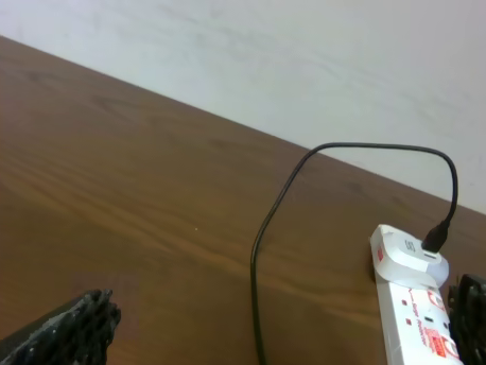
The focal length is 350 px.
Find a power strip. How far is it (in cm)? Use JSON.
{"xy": [413, 270], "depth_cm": 33.0}
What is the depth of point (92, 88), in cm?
54.9
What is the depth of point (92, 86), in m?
0.556
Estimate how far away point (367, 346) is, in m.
0.292
